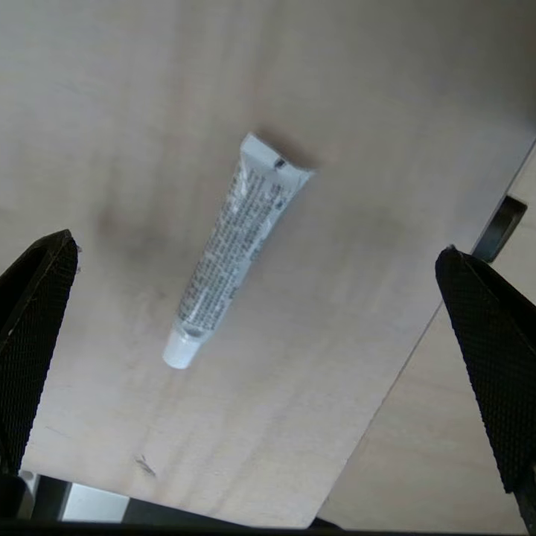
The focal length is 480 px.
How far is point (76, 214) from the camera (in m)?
0.13
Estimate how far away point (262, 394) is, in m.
0.16
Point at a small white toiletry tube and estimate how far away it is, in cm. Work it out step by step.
Location: (231, 249)
Endpoints: (172, 325), (287, 142)
Span in the image = √((287 − 172)² + (325 − 142)²) = 216 px
True span ≈ 5.9 cm
Distance from the camera = focal length × true span ÷ span in the image = 480 × 5.9 ÷ 216 = 13.1 cm
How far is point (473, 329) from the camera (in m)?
0.11
